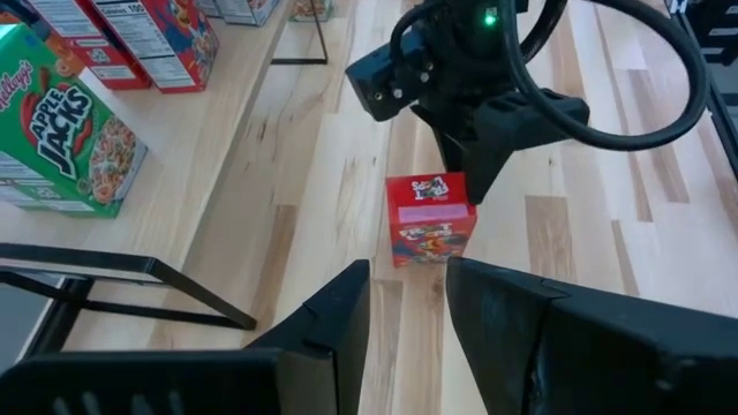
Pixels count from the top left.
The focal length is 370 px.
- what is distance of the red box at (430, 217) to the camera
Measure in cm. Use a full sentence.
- From the viewpoint of this photo, the red box at (430, 217) is 31.2 centimetres away.
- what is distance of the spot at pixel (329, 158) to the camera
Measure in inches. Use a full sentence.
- The spot at pixel (329, 158) appears at a camera distance of 19.0 inches.
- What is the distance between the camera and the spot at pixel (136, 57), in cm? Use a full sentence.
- In this image, the depth of the spot at pixel (136, 57) is roughly 31.6 centimetres.
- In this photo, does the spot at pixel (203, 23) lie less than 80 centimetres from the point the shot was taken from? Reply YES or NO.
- YES
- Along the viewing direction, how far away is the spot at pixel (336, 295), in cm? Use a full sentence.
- Along the camera's viewing axis, the spot at pixel (336, 295) is 7.9 centimetres out.
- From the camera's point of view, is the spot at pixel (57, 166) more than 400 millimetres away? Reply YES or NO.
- NO
